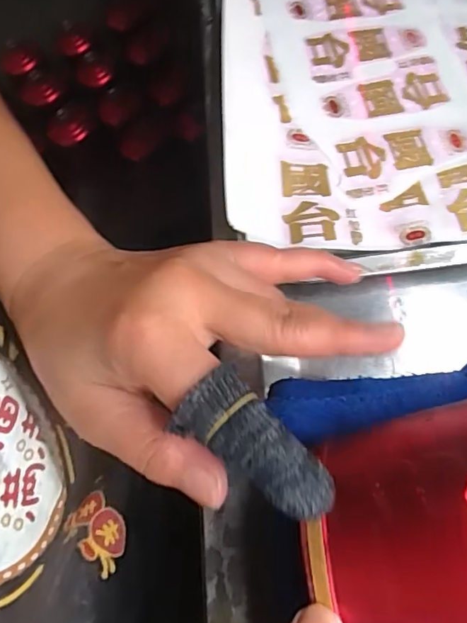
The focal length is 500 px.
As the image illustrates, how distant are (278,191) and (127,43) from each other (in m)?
0.859

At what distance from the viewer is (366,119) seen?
32.1 cm

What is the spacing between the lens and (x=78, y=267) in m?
0.229

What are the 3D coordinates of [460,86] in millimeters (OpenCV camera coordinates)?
(163, -161, 322)

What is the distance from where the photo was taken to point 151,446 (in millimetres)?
200

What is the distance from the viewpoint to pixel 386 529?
0.166 meters

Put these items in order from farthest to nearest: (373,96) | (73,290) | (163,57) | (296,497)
(163,57) > (373,96) > (73,290) > (296,497)

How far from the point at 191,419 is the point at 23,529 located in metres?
0.104

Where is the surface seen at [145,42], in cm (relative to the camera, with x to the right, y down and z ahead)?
(-17.3, -53.6, 96.9)

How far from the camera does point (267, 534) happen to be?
0.801ft

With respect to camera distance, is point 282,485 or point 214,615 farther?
point 214,615

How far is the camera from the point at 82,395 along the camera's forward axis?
212mm

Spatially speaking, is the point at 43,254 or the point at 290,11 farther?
the point at 290,11

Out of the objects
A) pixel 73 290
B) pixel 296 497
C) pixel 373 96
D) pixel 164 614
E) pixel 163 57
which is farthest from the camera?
pixel 163 57

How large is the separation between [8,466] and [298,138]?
0.772ft

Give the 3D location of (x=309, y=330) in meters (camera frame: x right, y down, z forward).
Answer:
(0.031, 0.007, 0.197)

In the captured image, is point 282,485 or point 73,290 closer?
point 282,485

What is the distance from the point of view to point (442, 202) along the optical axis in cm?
29.5

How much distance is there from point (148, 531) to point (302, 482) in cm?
16.5

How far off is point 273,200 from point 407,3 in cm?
20.9

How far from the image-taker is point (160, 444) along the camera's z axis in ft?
0.651

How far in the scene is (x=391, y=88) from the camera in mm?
325

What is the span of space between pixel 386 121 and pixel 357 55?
0.064 metres
